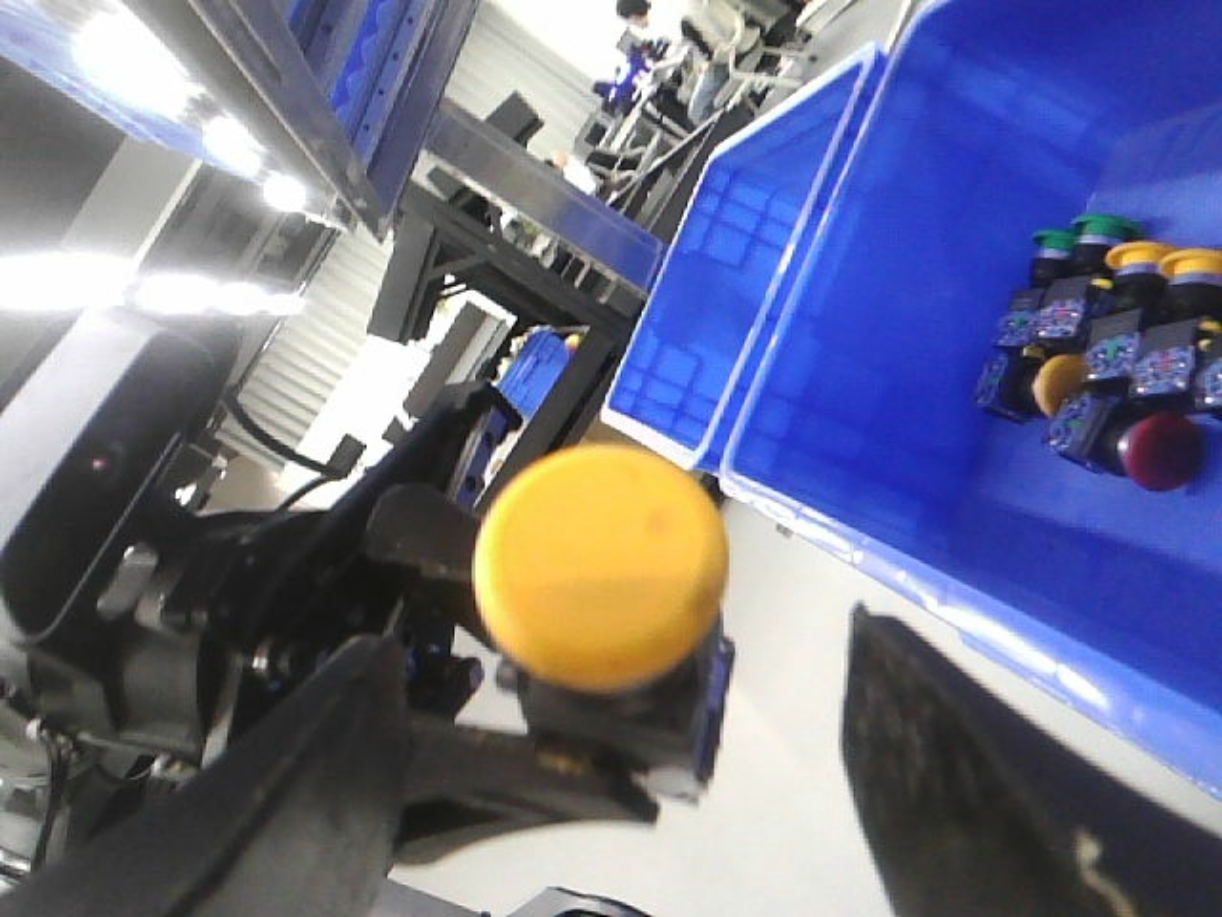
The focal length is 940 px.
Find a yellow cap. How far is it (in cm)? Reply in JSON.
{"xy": [600, 553], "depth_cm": 13.9}
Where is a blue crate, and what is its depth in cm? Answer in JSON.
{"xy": [1024, 115], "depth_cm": 60.2}
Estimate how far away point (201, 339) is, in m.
0.22
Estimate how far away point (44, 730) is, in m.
0.24
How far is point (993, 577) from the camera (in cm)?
56.0
